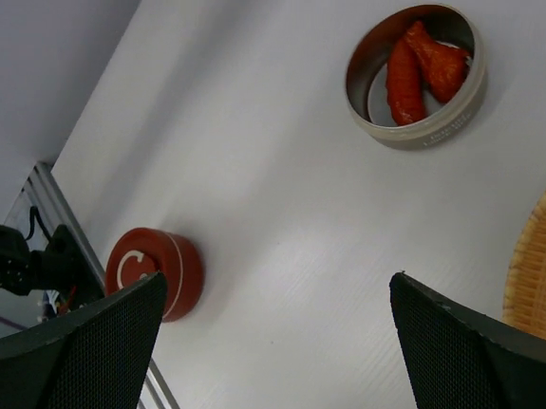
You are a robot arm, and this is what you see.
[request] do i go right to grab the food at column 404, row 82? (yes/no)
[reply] Yes
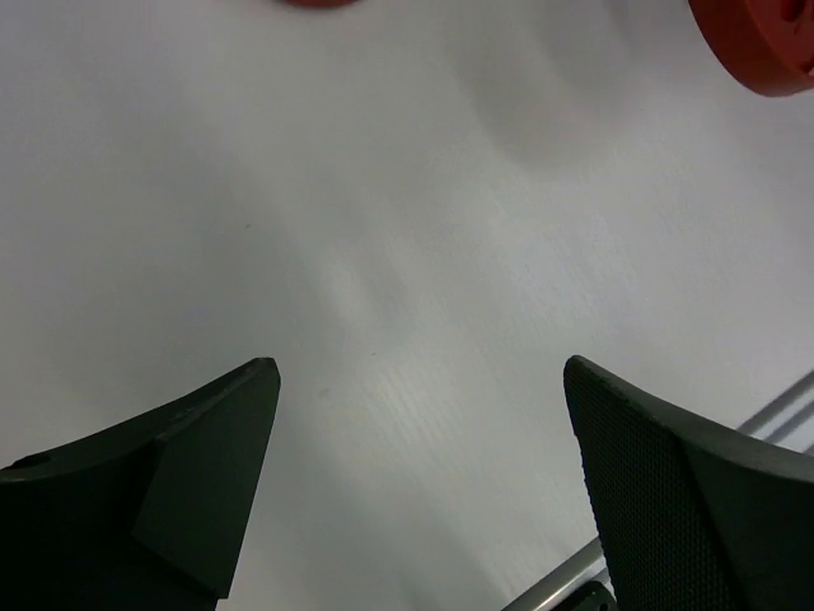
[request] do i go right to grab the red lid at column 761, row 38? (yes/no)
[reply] Yes
